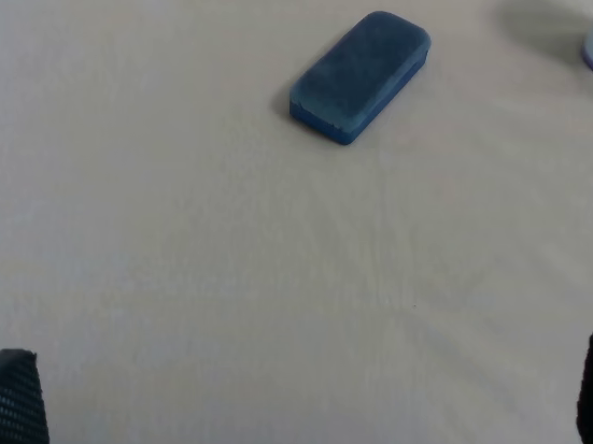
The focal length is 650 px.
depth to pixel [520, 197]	42 cm.
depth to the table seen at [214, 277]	38 cm.
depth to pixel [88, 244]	39 cm.
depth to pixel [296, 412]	33 cm.
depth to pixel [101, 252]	38 cm.
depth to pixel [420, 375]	35 cm.
